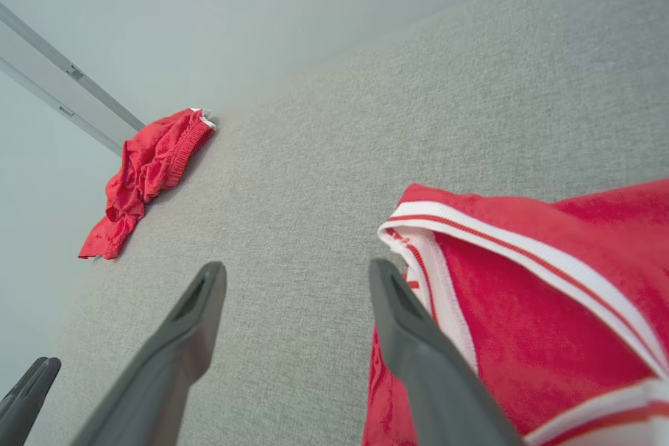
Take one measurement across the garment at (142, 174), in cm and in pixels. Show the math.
Actual size: about 26.6 cm
Endpoints: (83, 258), (189, 109)
Size in the image = sqrt((189 - 83)^2 + (258 - 109)^2) = 183 px
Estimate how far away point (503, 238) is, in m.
0.138
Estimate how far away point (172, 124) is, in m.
0.463
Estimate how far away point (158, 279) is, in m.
0.365
